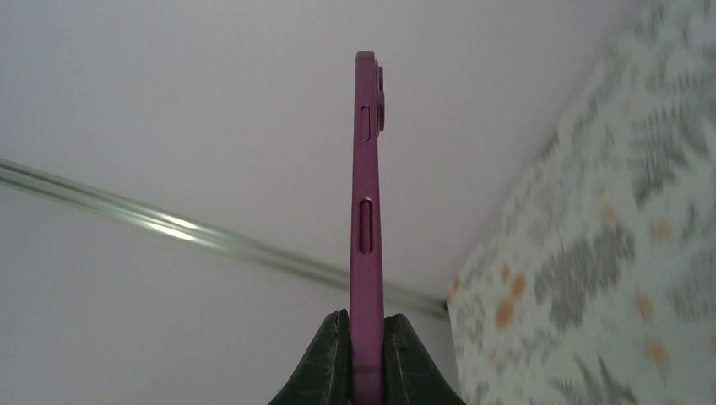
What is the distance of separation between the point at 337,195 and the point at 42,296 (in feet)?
1.329

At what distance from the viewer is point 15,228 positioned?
51.5 cm

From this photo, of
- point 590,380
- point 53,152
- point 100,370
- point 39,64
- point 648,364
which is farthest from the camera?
point 53,152

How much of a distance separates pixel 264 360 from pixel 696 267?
18.41 inches

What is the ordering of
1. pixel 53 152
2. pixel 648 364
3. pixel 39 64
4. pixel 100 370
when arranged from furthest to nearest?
pixel 53 152 > pixel 39 64 > pixel 100 370 > pixel 648 364

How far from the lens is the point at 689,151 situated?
28.6 centimetres

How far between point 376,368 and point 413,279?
0.600m

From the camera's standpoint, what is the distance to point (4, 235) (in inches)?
19.75

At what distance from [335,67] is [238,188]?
0.795 ft

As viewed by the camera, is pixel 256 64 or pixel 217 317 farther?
pixel 217 317

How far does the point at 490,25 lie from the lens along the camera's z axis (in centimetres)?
43.3

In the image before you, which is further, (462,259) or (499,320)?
(462,259)

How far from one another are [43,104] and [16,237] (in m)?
0.190

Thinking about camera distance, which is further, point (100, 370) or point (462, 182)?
point (462, 182)

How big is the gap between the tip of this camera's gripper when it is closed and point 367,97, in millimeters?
79

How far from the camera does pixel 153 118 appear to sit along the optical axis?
1.662 ft

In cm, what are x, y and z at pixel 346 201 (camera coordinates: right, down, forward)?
(-2.0, 0.0, 57.8)

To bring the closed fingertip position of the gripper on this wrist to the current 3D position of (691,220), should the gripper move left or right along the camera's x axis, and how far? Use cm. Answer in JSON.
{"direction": "right", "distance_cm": 24.3}

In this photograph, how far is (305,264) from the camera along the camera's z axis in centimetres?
64.0

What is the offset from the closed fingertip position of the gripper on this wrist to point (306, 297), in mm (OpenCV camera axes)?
(-90, 123, 505)

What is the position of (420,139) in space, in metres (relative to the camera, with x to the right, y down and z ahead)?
(0.085, -0.087, 0.517)

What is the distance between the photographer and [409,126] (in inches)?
19.98

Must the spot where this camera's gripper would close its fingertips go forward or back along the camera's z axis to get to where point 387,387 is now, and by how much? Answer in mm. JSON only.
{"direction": "back", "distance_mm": 32}

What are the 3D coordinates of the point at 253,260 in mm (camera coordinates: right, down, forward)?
(-180, 100, 622)

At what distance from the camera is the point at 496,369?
429mm

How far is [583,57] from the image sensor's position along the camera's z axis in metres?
0.442

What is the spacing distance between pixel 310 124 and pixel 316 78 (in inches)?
2.52
